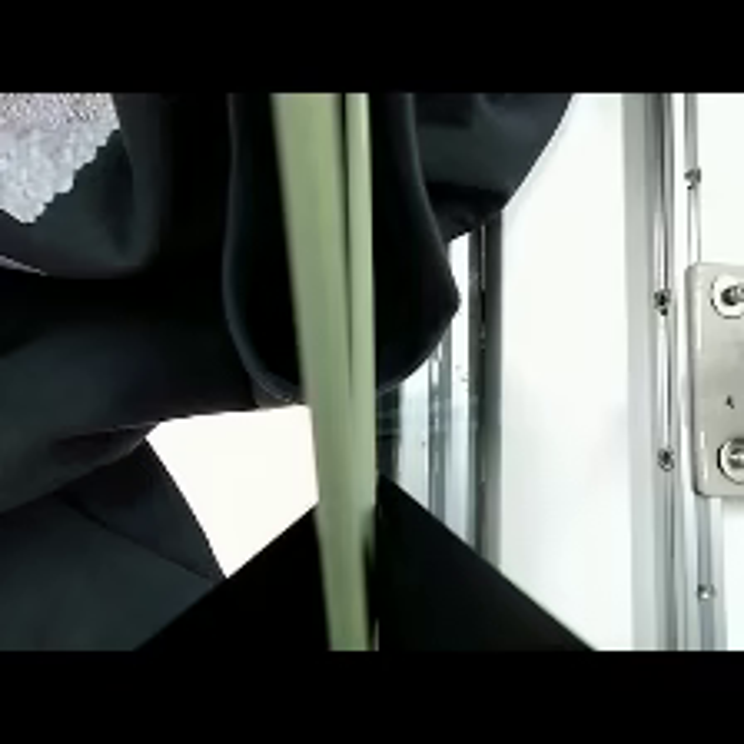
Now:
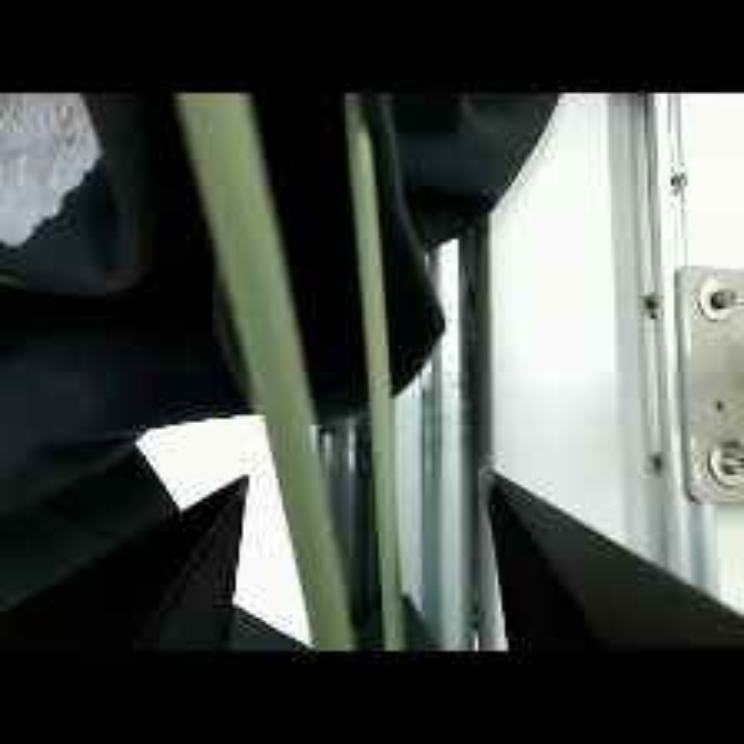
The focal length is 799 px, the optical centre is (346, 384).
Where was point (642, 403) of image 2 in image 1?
[652, 399]
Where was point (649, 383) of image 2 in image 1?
[659, 379]
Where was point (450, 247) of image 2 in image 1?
[461, 241]
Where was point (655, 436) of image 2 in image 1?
[665, 432]
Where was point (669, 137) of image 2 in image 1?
[684, 132]
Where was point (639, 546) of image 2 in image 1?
[645, 541]
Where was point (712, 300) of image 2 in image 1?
[724, 296]
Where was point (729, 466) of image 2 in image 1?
[736, 461]
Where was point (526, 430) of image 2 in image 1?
[535, 424]
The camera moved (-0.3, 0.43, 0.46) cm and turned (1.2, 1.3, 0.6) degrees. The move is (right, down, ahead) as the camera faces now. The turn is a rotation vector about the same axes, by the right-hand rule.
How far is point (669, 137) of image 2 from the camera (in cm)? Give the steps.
In image 1: (684, 132)
Lens distortion: small
With the camera's turn undone = (684, 132) rotated by (-1.2, -1.3, -0.6) degrees = (658, 149)
Disparity in y = 149 - 137 = 12 px
Pixels from centre = 149 - 384 = -235 px
Depth = (focal length * move down - pixels from centre * move ahead) / disparity = (799 * 0.43 - (-235) * 0.46) / 12 = (343.57 - (-108.1)) / 12 = 451.67 / 12 = 37.6 cm
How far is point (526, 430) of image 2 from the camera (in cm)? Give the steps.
In image 1: (535, 424)
Lens distortion: small
With the camera's turn undone = (535, 424) rotated by (-1.2, -1.3, -0.6) degrees = (517, 439)
Disparity in x = 517 - 526 = -9 px, too small to triangulate
Depth ~ 33.4 cm
